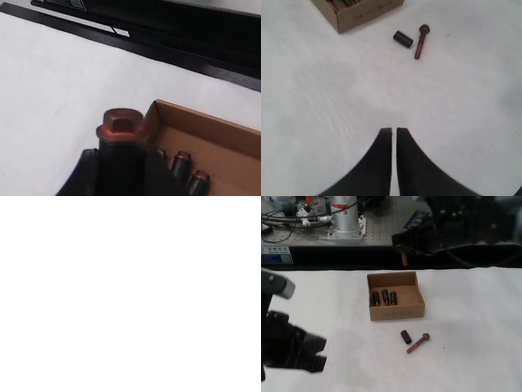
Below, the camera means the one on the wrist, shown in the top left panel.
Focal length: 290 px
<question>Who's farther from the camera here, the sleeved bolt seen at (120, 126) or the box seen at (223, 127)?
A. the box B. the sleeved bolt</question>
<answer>A</answer>
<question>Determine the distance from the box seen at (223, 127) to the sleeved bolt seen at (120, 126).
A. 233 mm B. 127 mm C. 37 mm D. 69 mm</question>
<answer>A</answer>
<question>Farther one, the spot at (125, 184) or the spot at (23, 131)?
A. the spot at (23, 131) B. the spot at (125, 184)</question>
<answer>A</answer>
